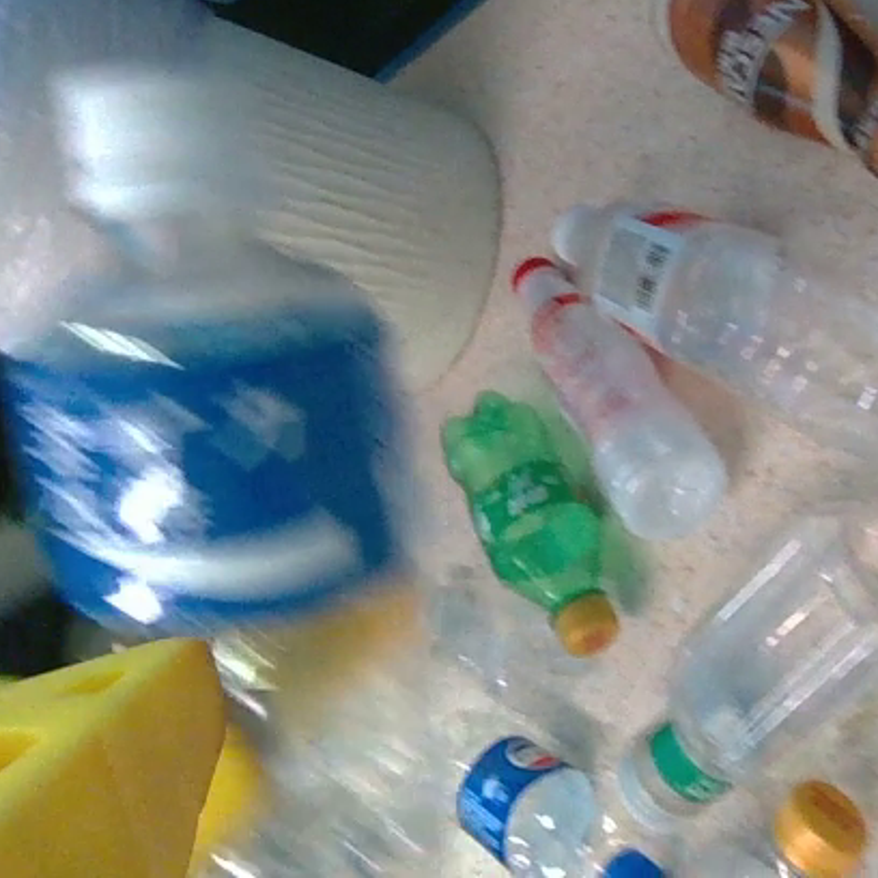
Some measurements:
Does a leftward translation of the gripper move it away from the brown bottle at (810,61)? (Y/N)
Y

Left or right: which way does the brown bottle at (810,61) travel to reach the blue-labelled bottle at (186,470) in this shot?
Left

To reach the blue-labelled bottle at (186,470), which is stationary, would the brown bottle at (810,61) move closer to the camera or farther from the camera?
Closer

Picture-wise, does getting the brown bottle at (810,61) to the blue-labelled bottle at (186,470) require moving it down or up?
Down

